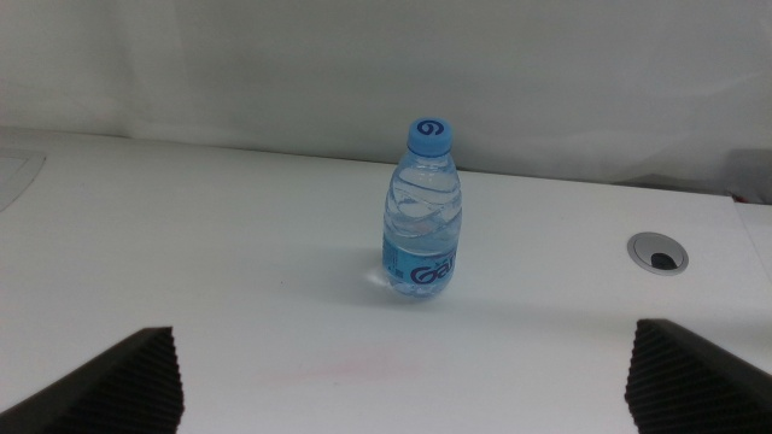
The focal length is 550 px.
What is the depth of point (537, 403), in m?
0.419
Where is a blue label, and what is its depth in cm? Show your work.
Pixel: (422, 270)
Opposite edges: (382, 258), (453, 268)
Span in the image = √((453 − 382)² + (268 − 258)²) = 72 px
True span ≈ 6.2 cm
Depth = focal length × true span ÷ span in the image = 550 × 6.2 ÷ 72 = 47.4 cm
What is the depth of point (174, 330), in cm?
44.7
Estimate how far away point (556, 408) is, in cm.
41.7
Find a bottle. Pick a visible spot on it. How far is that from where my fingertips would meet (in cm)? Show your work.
Where the fingertips would meet: at (416, 363), depth ≈ 11.9 cm
Bottle: at (422, 216), depth ≈ 42.9 cm
Ahead = object depth − fingertip depth = 42.9 − 11.9 = 31.0 cm
Right of the fingertips ≈ 2.2 cm
Down from the fingertips ≈ -3.2 cm
Distance = √(ahead² + right² + down²) = √(31.0² + 2.2² + (-3.2)²) = 31.2 cm
